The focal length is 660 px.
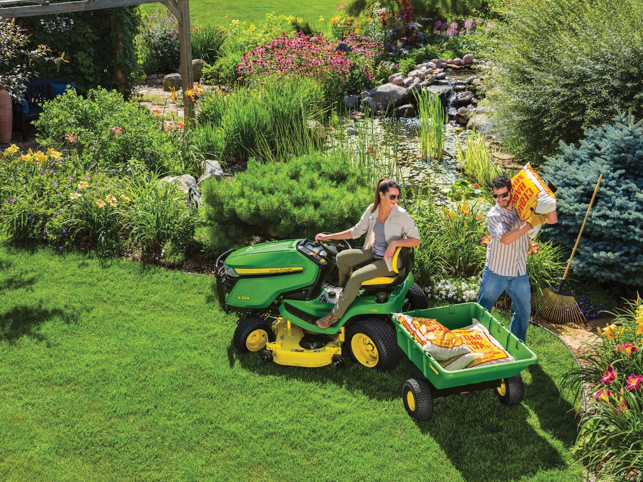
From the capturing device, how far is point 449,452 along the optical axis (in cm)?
433

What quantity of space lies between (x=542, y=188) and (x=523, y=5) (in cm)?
593

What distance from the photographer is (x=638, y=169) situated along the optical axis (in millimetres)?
6294

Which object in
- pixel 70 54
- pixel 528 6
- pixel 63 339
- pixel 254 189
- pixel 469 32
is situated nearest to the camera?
pixel 63 339

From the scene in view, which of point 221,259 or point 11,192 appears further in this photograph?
point 11,192

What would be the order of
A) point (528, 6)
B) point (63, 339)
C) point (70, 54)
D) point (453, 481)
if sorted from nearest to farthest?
point (453, 481) → point (63, 339) → point (528, 6) → point (70, 54)

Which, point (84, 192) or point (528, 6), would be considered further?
point (528, 6)

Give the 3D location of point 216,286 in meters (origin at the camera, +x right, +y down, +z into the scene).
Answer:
(-1.03, 0.44, 6.48)

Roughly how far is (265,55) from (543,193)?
8.90 meters

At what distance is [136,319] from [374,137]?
4.92 meters

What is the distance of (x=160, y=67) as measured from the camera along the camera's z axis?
1641 centimetres

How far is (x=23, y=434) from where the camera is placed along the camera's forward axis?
4516mm

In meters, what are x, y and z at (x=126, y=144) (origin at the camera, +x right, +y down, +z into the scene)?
(-2.46, -1.22, 8.37)

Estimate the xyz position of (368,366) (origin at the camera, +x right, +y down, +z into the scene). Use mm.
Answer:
(370, 987, 5154)

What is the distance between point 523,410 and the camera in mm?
4695

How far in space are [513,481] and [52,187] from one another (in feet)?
19.3

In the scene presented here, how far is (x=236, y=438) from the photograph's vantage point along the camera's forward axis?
448 cm

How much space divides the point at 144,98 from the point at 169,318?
29.2ft

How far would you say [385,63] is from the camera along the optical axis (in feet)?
48.0

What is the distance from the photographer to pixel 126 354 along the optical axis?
541 cm

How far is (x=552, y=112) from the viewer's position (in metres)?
8.30

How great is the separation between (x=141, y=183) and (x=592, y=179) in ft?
16.5

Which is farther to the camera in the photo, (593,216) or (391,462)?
(593,216)
